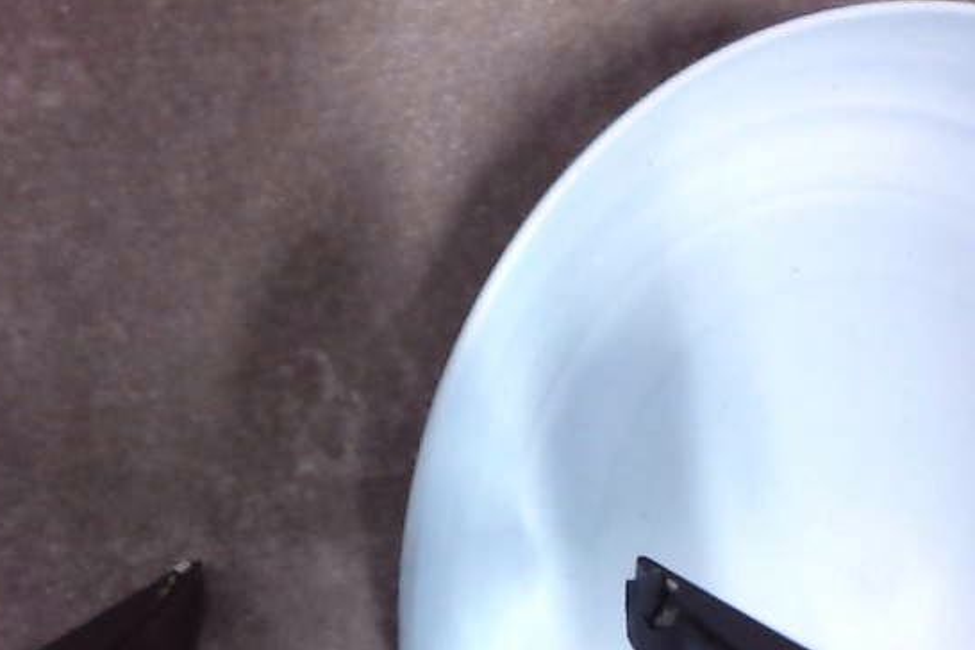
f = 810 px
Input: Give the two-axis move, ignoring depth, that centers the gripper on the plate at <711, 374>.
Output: right: 2.2 inches and up: 1.0 inches
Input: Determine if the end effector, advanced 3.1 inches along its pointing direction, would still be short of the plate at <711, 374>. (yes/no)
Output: no
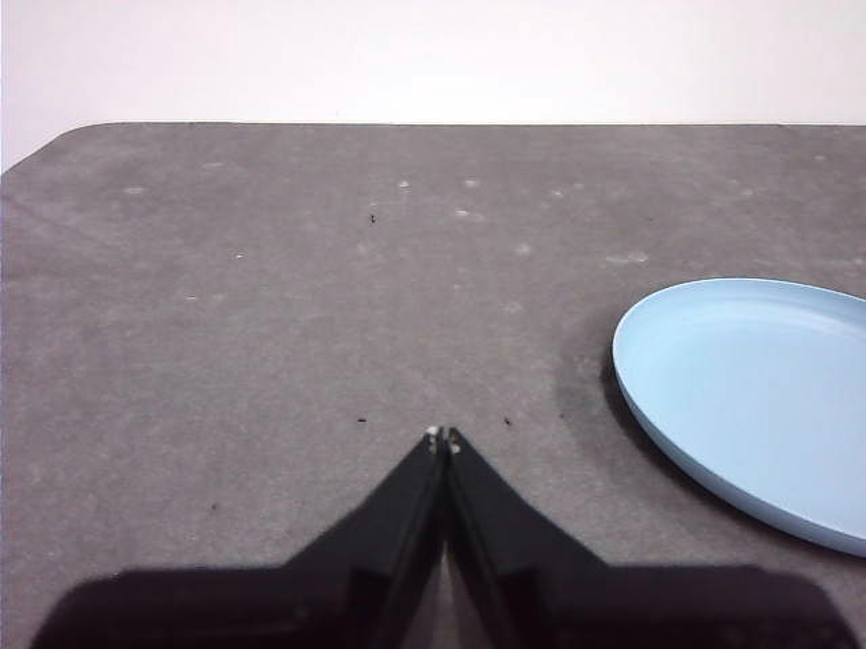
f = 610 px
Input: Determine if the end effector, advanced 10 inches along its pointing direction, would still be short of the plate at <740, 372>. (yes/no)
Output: no
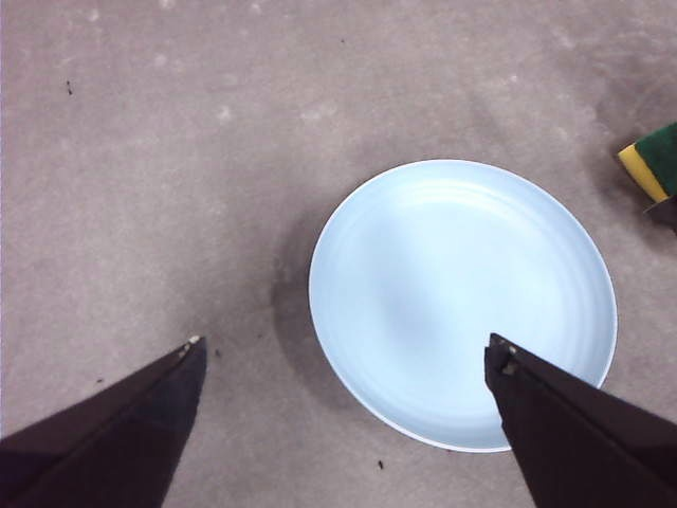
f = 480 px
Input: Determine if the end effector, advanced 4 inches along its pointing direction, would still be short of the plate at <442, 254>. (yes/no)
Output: yes
